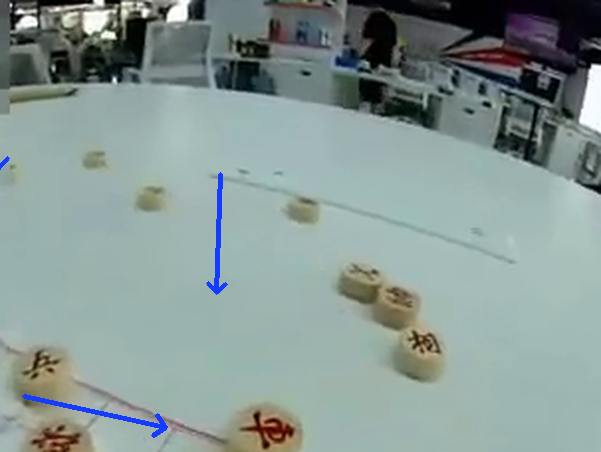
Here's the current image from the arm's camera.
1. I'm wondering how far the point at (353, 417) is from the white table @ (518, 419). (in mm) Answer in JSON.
{"answer_mm": 90}
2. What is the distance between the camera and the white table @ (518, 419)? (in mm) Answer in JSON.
{"answer_mm": 173}
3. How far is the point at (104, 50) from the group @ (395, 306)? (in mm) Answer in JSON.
{"answer_mm": 5111}
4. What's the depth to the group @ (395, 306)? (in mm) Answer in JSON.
{"answer_mm": 222}
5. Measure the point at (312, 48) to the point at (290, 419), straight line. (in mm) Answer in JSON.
{"answer_mm": 3895}
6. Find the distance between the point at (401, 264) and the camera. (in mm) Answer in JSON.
{"answer_mm": 291}
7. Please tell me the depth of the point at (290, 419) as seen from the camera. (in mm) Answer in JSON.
{"answer_mm": 140}
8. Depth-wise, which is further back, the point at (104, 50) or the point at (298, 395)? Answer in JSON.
{"answer": "point at (104, 50)"}
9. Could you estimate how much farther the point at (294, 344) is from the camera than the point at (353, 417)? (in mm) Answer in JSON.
{"answer_mm": 36}
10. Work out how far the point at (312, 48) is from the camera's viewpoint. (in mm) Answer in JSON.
{"answer_mm": 3637}
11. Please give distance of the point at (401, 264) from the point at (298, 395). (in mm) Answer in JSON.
{"answer_mm": 150}
